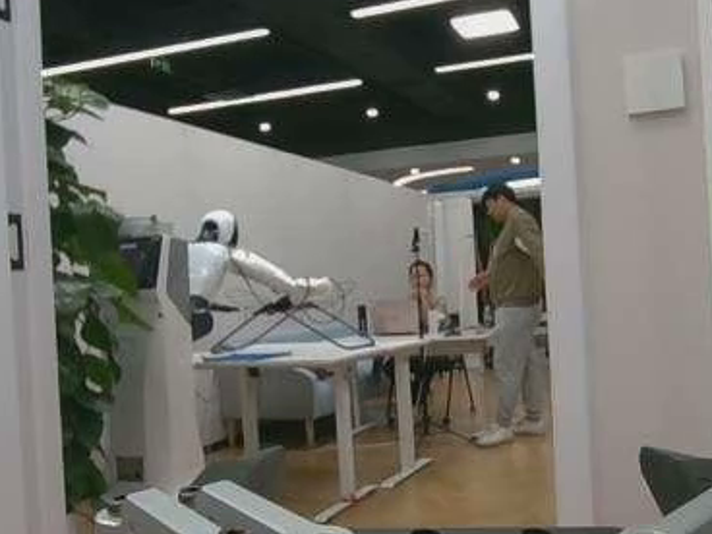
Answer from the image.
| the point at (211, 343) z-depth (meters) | 4.412 |
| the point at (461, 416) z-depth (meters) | 5.491 |
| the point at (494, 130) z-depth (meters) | 6.242 |
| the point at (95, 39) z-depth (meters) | 7.663 |
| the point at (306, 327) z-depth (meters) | 4.123 |
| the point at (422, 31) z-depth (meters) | 6.907 |
